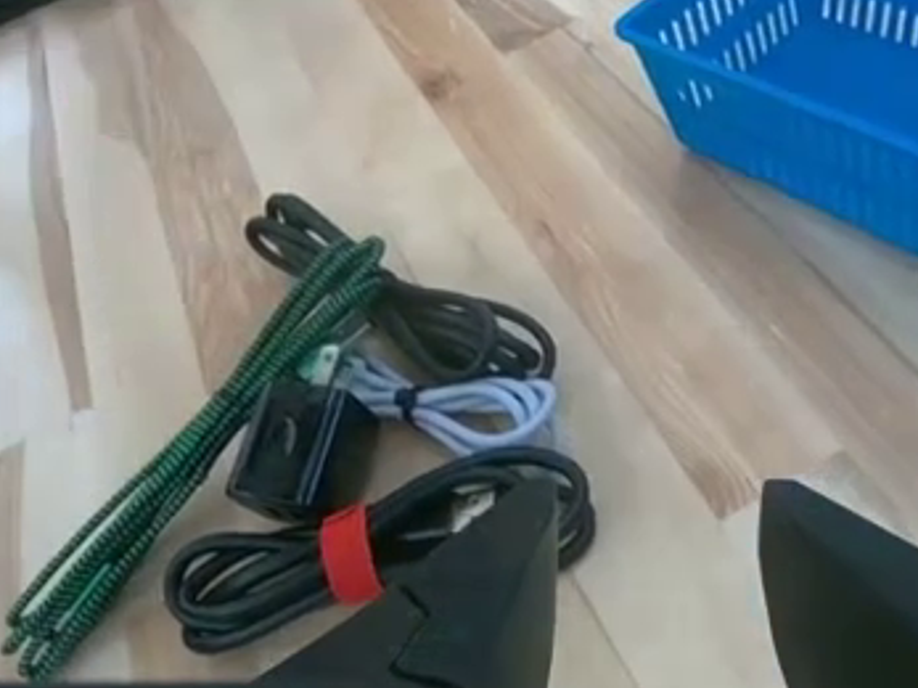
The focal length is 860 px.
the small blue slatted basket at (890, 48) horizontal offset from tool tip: right 116mm
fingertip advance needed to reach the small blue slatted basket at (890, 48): 278mm
